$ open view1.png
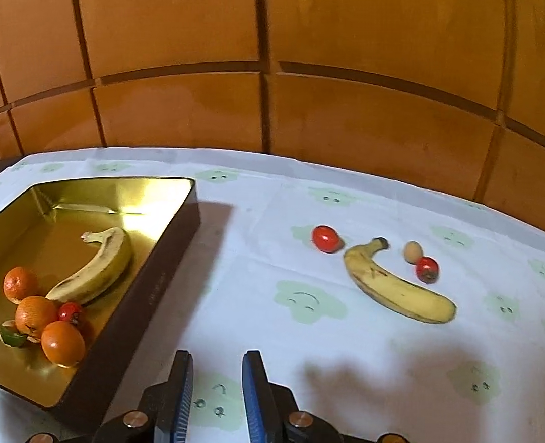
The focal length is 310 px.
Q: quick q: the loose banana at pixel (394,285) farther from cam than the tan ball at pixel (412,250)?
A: no
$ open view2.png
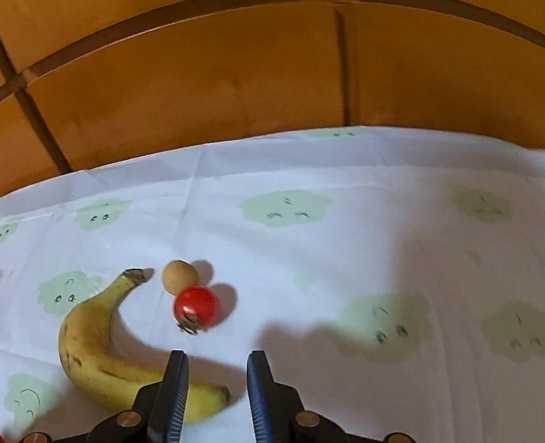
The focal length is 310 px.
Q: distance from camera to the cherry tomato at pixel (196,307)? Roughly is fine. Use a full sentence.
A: The cherry tomato at pixel (196,307) sits 168 mm from the camera.
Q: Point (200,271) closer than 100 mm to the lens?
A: no
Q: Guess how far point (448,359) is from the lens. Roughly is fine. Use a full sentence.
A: Along the camera's viewing axis, point (448,359) is 148 mm out.
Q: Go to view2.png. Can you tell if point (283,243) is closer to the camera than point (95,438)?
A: no
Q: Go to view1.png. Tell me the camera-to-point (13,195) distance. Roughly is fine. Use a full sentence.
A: The z-distance from the camera to point (13,195) is 454 mm.
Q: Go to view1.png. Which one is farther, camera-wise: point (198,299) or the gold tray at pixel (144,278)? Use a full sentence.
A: Given point (198,299) and the gold tray at pixel (144,278), the farther one from the lens is point (198,299).
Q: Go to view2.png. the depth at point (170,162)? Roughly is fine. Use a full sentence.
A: Point (170,162) is at a depth of 321 mm.
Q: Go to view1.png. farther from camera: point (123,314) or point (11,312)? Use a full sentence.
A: Comparing how far point (123,314) and point (11,312) are from the camera, the farther is point (11,312).
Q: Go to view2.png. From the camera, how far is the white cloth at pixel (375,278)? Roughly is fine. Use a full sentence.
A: The depth of the white cloth at pixel (375,278) is 193 mm.
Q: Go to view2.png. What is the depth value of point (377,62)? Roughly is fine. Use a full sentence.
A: Point (377,62) appears at a camera distance of 288 mm.
